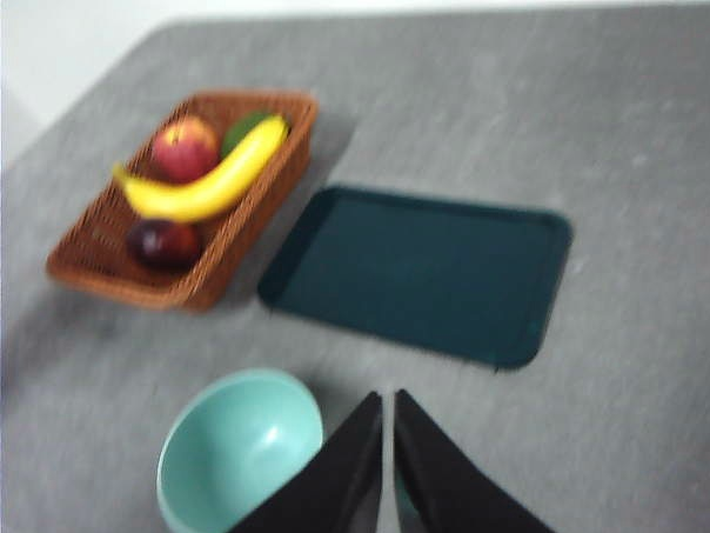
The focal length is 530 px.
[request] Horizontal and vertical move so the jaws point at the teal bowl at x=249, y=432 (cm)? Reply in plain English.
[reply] Slide 10.6 cm to the left and 18.9 cm down.
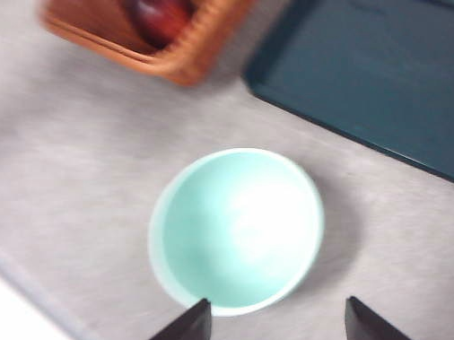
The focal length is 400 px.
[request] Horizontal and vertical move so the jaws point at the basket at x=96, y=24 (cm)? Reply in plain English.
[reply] Slide 19.4 cm to the left and 10.4 cm up.
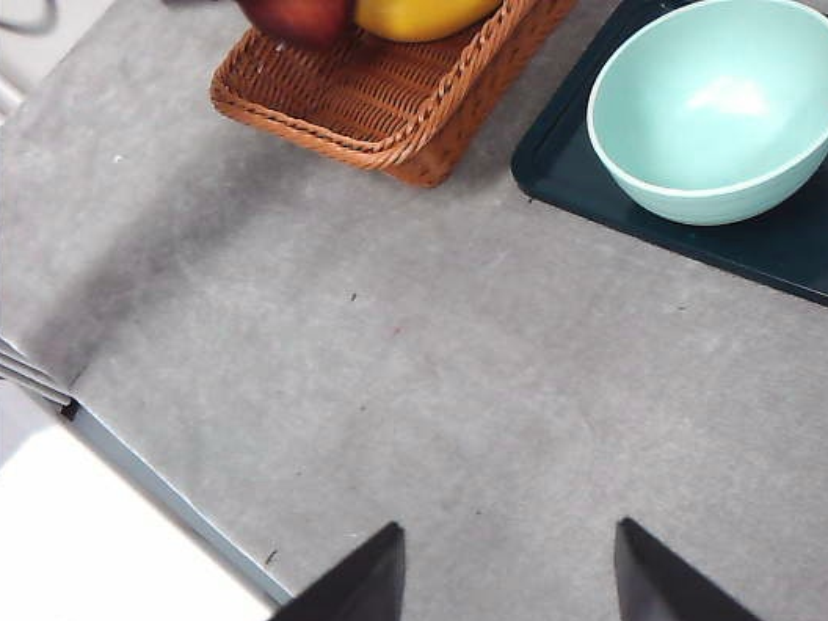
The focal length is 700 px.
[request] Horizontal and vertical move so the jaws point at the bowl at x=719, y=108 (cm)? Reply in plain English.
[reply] Slide 11.5 cm to the right and 6.7 cm up.
